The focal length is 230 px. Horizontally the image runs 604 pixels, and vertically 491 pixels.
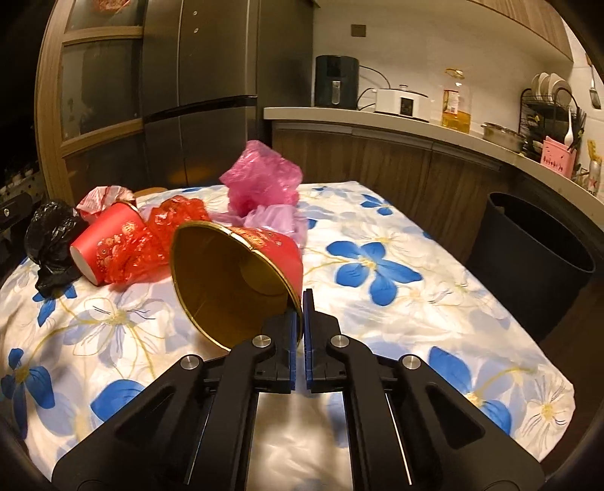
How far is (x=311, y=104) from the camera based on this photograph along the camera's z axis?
46.76 inches

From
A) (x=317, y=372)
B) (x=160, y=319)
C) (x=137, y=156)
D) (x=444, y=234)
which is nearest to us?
(x=317, y=372)

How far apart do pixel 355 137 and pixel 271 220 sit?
679mm

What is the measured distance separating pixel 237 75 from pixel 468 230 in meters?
1.04

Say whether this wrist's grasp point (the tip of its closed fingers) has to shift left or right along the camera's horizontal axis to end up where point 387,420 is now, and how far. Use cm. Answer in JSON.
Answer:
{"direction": "right", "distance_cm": 2.2}

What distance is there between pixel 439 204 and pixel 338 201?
559mm

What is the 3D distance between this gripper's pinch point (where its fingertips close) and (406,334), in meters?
0.09

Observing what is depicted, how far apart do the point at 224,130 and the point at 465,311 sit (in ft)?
2.90

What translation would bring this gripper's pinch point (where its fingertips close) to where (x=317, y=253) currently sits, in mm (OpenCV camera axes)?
(17, -23, 107)

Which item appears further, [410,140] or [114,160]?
[114,160]

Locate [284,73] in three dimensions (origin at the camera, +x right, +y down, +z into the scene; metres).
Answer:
(-0.066, -0.757, 0.840)

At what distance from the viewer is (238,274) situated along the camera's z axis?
0.16 meters

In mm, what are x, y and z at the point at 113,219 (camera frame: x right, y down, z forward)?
(-195, -22, 183)

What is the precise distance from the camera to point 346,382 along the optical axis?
6.5cm

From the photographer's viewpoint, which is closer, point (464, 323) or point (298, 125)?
point (464, 323)

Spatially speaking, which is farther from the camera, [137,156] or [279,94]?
[137,156]

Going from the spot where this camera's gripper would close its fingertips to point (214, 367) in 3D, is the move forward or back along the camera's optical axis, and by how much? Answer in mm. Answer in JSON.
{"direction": "back", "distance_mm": 57}

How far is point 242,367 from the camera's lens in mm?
66

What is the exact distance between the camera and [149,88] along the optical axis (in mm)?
772

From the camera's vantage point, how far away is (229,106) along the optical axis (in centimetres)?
71.0

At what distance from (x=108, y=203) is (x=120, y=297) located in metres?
0.15

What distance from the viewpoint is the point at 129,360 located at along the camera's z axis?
0.11m

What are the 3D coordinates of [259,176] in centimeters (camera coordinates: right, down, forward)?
(-4.0, -6.5, 22.5)

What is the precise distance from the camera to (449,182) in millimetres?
685

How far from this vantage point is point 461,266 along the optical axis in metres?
0.24

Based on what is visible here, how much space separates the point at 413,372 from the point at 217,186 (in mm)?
461

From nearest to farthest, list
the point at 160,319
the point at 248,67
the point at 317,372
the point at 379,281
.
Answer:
the point at 317,372
the point at 160,319
the point at 379,281
the point at 248,67
